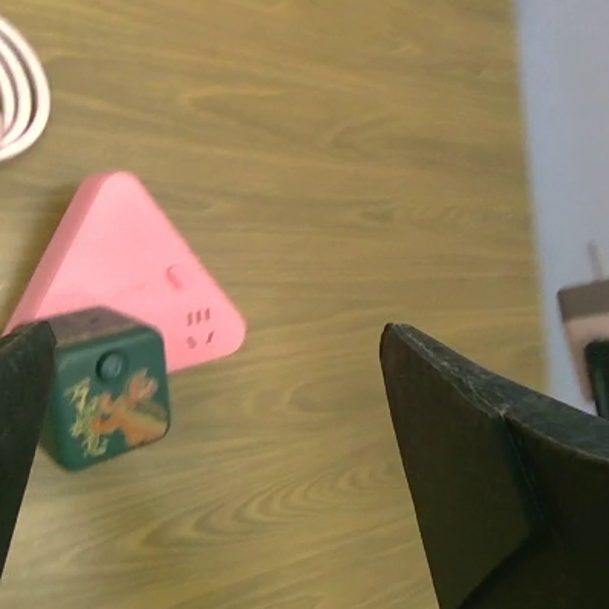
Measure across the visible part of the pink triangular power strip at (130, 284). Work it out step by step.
Real size ≈ 13.2 cm
Edges: (51, 243), (243, 342)
Apparent size = √((243 - 51)² + (342 - 243)²) = 216 px
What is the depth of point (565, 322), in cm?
22.4
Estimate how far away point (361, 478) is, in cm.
46.7
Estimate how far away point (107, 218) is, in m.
0.32
